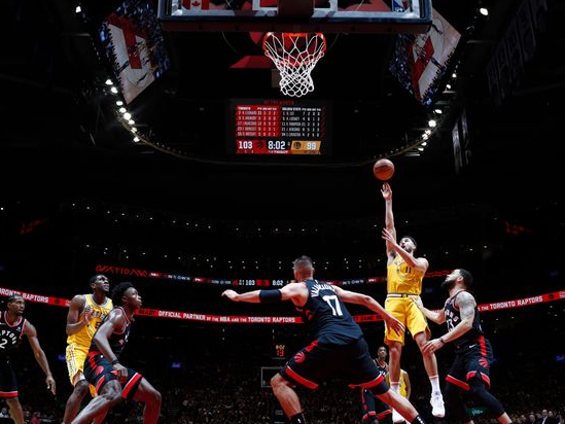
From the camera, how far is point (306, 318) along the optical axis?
620cm

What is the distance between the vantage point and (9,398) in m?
8.43

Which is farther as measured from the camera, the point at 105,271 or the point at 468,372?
the point at 105,271

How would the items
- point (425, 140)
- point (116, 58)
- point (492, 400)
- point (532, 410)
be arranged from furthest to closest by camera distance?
point (532, 410) → point (425, 140) → point (116, 58) → point (492, 400)

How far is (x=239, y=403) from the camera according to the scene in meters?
27.6

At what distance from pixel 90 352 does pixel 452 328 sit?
4.03 m

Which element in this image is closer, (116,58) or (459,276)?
(459,276)

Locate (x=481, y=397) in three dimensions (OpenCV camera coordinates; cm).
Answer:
(208, 194, 650)

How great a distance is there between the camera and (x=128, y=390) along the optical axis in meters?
6.37

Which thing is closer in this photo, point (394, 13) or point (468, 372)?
point (468, 372)

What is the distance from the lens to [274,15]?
27.6ft

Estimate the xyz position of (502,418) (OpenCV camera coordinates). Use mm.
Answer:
(2286, 2140, 6438)

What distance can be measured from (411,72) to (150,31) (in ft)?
21.7

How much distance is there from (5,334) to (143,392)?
3.14 meters

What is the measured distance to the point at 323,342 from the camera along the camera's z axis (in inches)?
228

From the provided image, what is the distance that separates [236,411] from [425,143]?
14.4 meters

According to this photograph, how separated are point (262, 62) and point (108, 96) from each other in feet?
15.2

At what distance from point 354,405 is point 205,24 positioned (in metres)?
22.3

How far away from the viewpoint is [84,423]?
5.72 meters

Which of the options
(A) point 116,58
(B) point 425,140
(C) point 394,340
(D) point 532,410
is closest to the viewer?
(C) point 394,340

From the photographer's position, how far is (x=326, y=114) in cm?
1707

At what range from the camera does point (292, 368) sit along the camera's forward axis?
5808 millimetres

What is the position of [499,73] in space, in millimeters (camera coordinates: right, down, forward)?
(5372, -3425, 15346)
